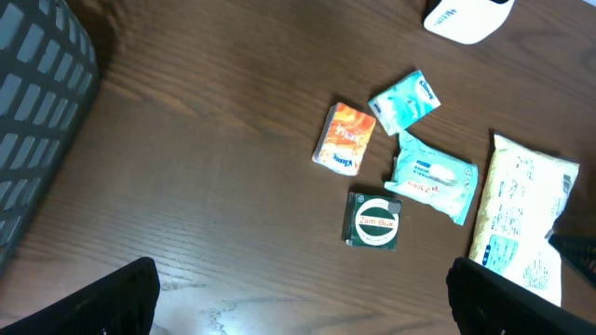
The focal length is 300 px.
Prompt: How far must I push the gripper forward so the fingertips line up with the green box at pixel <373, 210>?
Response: 23.0 cm

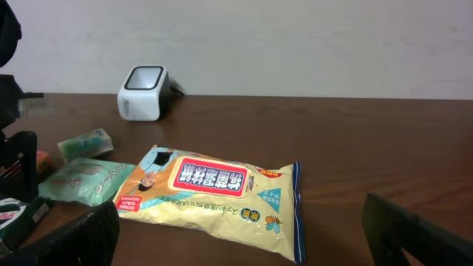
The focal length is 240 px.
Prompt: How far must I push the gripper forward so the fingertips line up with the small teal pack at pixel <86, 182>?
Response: 17.8 cm

